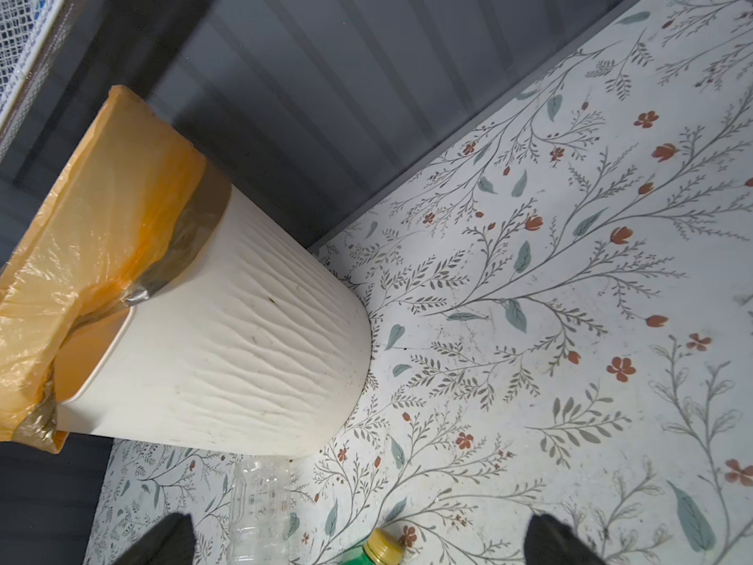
[request] The bin at (x=222, y=344) on the left side of the tool?
[reply] Yes.
[request] Estimate how far from the lens the bin at (x=222, y=344) is. Use centimeters. No need to be exact.
[reply] 28
